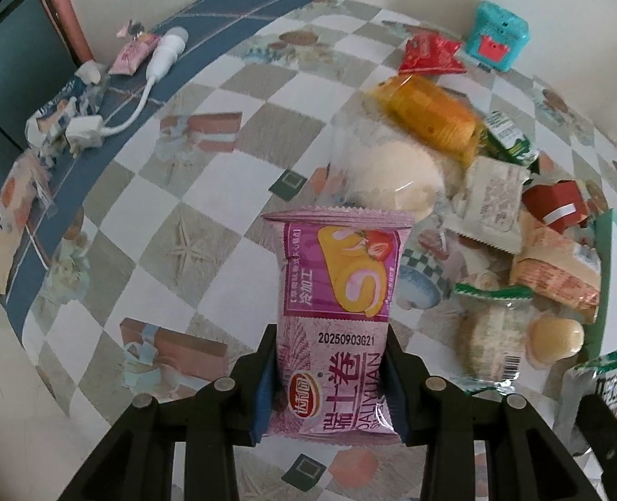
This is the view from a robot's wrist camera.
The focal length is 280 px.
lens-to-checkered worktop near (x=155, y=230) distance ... 196mm
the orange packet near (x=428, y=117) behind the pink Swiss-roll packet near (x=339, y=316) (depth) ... 99mm
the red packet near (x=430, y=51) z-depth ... 220mm
